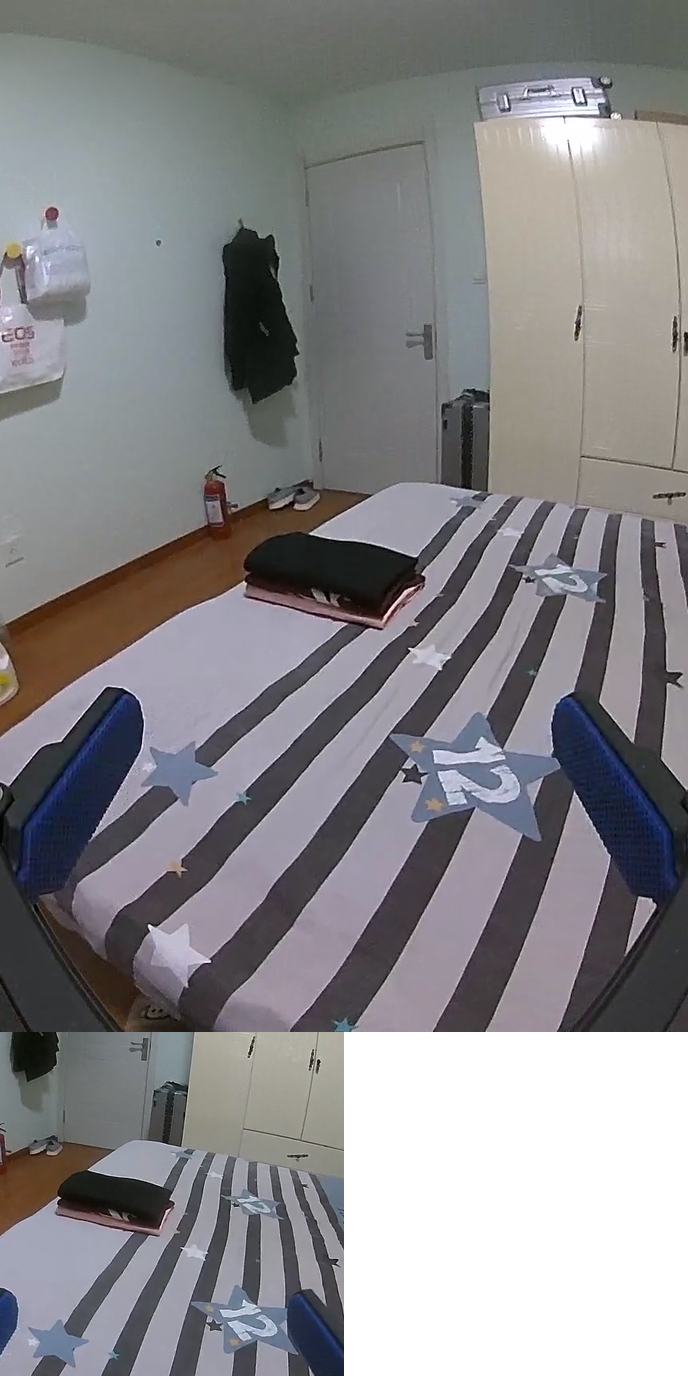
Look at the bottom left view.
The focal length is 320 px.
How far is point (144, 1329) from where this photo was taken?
583mm

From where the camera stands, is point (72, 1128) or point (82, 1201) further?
point (72, 1128)

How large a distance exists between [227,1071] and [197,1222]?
4.678ft

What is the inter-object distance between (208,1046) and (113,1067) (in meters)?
1.083

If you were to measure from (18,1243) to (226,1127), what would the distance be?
171.6cm

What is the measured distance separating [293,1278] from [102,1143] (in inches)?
101.68

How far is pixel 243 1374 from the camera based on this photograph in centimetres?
50.9

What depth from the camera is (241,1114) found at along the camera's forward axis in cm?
209.9

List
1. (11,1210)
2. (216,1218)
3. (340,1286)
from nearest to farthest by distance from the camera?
(340,1286) < (216,1218) < (11,1210)

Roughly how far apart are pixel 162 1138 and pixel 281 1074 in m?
1.002

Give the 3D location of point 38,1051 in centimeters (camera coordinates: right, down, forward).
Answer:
(-104.2, -119.9, 217.5)

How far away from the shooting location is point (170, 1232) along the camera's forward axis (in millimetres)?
900

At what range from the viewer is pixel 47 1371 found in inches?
18.12

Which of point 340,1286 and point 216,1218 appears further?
point 216,1218

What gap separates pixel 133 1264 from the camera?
752mm

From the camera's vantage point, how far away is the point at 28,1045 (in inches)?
82.63

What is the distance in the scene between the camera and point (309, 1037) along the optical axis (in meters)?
1.795

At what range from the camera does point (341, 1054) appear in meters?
1.783

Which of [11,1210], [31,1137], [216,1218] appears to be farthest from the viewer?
[31,1137]

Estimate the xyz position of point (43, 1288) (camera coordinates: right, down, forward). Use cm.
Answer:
(-27.1, 18.0, 63.1)

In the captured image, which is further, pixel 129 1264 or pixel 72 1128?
pixel 72 1128

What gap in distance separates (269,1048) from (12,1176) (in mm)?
2065

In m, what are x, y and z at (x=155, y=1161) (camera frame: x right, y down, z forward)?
(-0.072, -0.187, 1.396)
